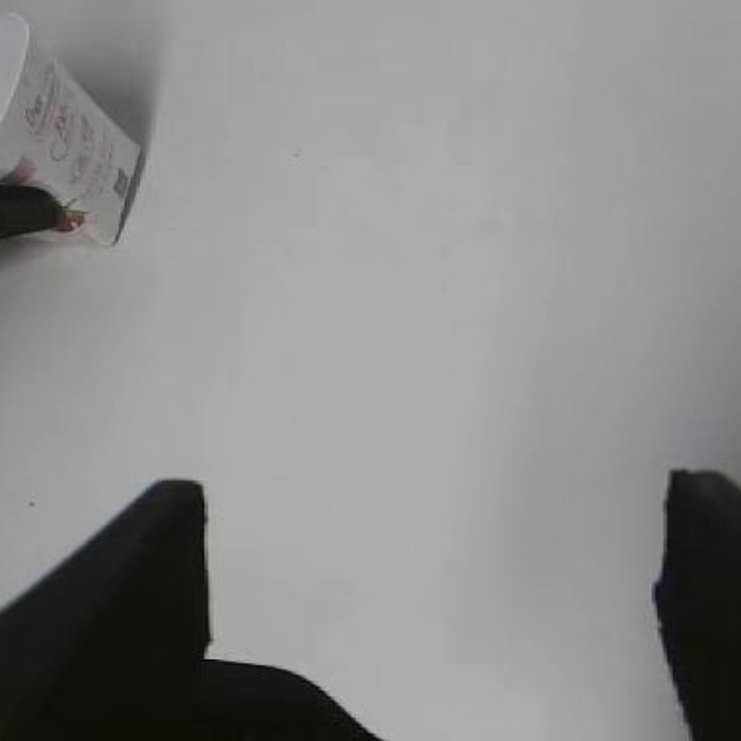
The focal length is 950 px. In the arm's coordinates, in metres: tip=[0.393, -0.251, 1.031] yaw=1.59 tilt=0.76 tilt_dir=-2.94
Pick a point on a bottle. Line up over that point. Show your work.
Bottle: at (6, 109)
Where the gripper would land: (539, 625)
Offset right in the picture ≈ -0.186 m
Offset up in the picture ≈ 0.186 m
Picture right, in the arm's axes = (cos(yaw), sin(yaw)) = (cos(1.59), sin(1.59)) = (-0.019, 1.000)
Picture up, in the arm's axes = (-sin(yaw), cos(yaw)) = (-1.000, -0.019)
Move = offset right × picture right + offset up × picture up = -0.186 × (-0.019, 1.000) + 0.186 × (-1.000, -0.019) = (-0.182, -0.190) m
Goal = tip + move = (0.393, -0.251) + (-0.182, -0.190) = (0.211, -0.441) m
Length of the move = √((-0.182)² + (-0.190)²) = 0.263 m
Lined up already (within 0.02 m)? 0.263 ≥ 0.02, so no
